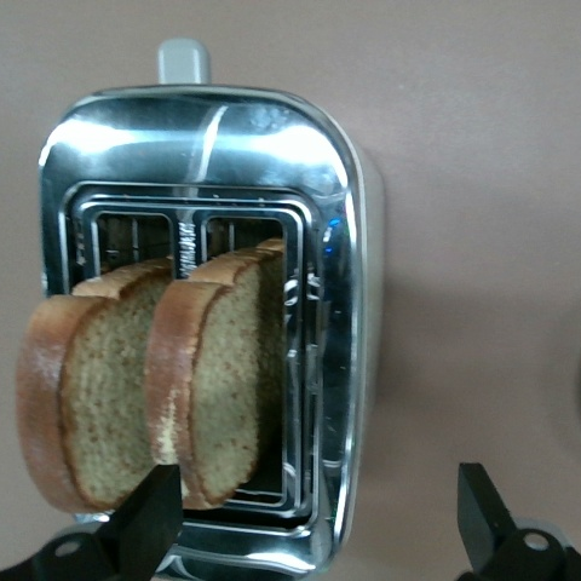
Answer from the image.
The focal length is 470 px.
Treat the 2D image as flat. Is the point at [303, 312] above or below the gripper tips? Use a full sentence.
In the 2D image, the point at [303, 312] is above the gripper tips.
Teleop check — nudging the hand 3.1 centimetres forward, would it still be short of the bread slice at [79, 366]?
No
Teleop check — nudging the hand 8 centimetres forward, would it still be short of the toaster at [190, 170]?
No
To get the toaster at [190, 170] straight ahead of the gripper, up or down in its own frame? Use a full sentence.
In the gripper's frame, pointing straight at the toaster at [190, 170] requires the gripper to move up.
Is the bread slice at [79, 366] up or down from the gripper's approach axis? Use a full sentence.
In the tool frame, pointing straight at the bread slice at [79, 366] requires the gripper to move up.
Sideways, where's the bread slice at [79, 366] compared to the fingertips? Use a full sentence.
Measured left/right from the fingertips, the bread slice at [79, 366] sits 96 millimetres left.
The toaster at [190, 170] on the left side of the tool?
Yes
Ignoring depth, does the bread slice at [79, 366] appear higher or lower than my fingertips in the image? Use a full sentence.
The bread slice at [79, 366] is higher in the image.
